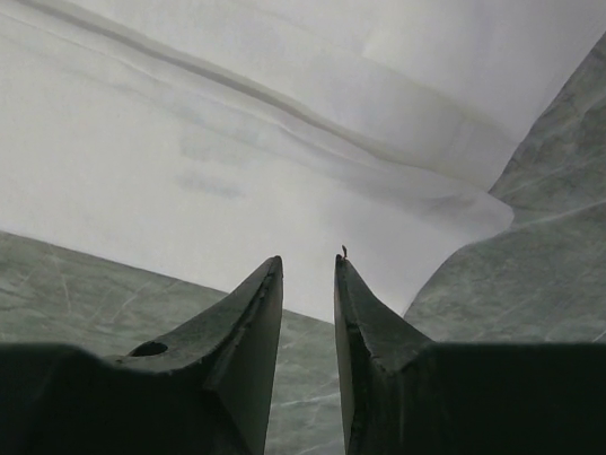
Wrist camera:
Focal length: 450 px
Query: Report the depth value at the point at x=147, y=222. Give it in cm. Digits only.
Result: 21.0
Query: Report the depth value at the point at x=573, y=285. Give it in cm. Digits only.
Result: 22.3
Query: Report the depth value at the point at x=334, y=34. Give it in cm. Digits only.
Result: 14.7
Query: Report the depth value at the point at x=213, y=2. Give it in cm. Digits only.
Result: 14.3
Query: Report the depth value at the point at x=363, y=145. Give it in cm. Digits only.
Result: 17.5
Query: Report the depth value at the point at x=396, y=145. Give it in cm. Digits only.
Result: 17.4
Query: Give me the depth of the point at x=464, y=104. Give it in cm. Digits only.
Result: 16.1
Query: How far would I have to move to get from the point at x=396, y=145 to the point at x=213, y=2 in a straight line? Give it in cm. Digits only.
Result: 8.4
